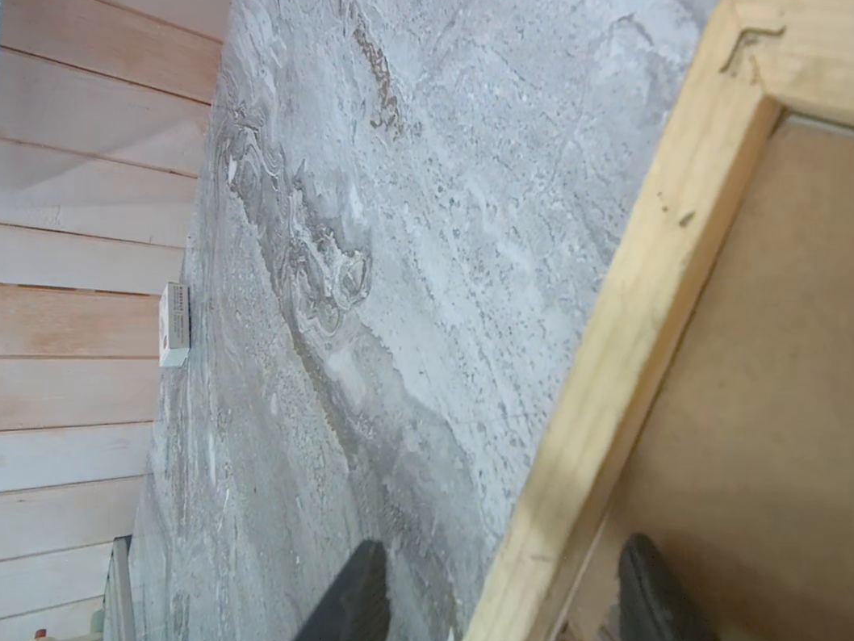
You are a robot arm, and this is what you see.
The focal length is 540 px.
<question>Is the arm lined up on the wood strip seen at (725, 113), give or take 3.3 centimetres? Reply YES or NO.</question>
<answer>NO</answer>
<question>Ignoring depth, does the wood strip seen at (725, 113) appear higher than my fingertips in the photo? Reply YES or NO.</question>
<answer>YES</answer>
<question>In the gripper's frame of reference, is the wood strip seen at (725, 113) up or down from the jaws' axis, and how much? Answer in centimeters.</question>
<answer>up 6.9 centimetres</answer>
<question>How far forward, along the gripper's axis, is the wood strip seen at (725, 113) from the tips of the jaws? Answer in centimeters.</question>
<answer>2.4 centimetres</answer>
